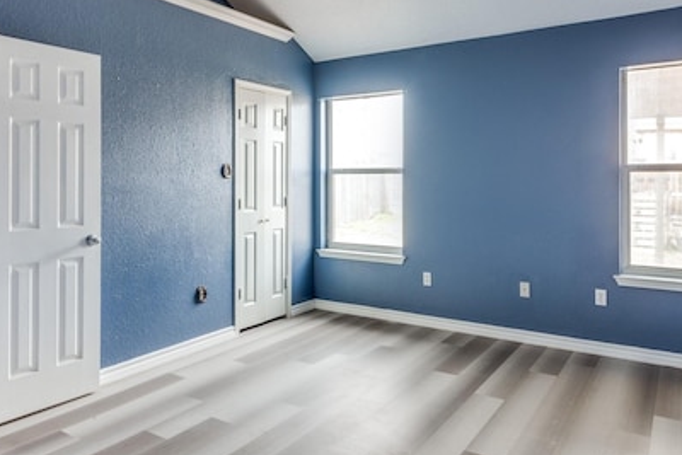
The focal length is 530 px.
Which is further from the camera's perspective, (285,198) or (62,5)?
(285,198)

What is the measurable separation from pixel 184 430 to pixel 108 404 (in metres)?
0.62

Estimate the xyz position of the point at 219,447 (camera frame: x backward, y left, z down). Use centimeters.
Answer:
(-272, 59, 106)

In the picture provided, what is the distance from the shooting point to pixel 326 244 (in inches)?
215

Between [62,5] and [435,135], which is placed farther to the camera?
[435,135]

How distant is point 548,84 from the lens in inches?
161

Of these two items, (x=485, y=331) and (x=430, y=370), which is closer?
(x=430, y=370)

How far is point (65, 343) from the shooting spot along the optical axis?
3171 millimetres

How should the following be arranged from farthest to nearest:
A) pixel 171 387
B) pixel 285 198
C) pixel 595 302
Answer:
pixel 285 198 → pixel 595 302 → pixel 171 387

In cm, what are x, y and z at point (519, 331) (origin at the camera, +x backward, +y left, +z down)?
(-441, -144, 82)

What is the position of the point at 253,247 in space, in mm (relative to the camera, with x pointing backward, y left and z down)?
(-4670, 763, 164)

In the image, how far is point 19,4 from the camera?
9.42 feet

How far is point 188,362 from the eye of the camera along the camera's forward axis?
3906mm

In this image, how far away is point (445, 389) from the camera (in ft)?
11.3

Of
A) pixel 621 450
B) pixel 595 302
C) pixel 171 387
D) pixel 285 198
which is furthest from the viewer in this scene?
pixel 285 198

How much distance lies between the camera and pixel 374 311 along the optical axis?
5.15 metres

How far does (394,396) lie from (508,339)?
1.50 m

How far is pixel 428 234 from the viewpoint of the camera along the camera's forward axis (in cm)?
479

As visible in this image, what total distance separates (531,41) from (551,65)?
260mm

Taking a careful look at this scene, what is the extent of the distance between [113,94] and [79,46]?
0.35 m

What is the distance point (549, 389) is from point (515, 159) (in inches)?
70.2

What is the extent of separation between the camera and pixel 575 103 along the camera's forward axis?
3.99 m

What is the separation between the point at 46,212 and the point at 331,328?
8.37ft
